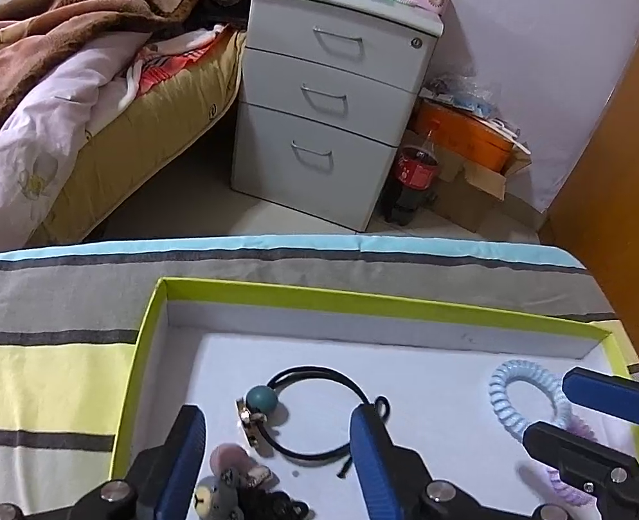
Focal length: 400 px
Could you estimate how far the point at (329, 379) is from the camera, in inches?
7 in
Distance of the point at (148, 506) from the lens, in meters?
0.06 m
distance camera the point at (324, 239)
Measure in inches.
10 in
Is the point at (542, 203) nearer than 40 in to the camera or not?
no
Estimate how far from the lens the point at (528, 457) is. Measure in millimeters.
171 mm
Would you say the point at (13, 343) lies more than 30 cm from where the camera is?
no
